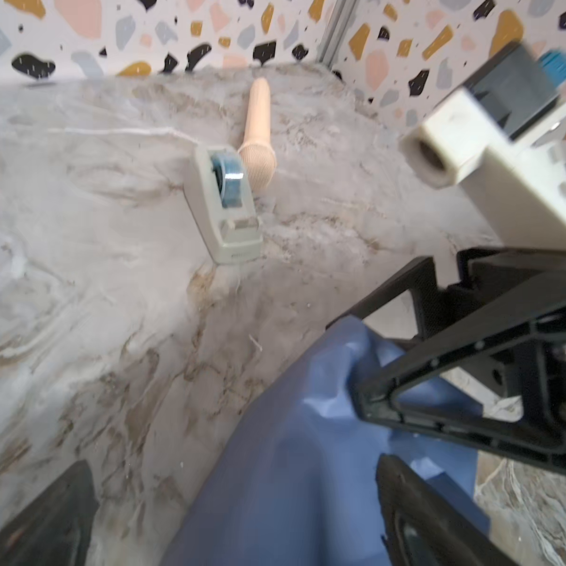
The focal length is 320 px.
gap fingertips the beige wooden handle (centimetres) ... 44.4
